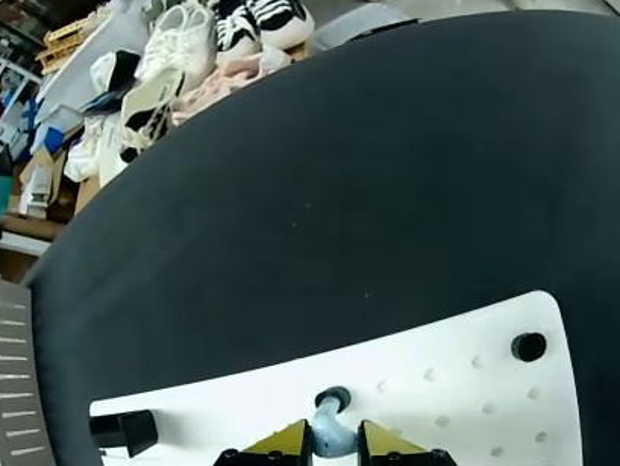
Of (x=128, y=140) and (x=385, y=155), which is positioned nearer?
(x=385, y=155)

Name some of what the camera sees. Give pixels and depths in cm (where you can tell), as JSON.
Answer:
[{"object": "board", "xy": [450, 406], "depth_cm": 10.1}, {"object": "small blue-grey earbud", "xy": [331, 418]}]

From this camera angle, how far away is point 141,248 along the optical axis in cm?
19.9

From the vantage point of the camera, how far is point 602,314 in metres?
0.093

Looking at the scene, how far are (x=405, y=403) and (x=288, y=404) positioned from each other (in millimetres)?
51

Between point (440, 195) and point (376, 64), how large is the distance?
0.096 metres

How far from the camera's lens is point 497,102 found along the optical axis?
140mm

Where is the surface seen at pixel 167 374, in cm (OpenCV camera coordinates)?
(-8.7, 7.9, 16.3)

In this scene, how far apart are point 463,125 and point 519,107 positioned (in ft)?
0.121

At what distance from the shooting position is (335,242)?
0.147 meters

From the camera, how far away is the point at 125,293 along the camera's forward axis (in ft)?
0.640

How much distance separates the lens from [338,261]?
0.472 feet

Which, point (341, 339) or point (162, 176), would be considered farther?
point (162, 176)

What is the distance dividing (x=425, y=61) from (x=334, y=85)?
56 mm

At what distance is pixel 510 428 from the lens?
0.089 meters

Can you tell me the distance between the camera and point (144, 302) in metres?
0.184

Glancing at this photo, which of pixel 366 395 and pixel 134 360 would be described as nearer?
pixel 366 395

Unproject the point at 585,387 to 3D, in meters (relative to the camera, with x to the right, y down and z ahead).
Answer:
(0.118, 0.059, 0.086)
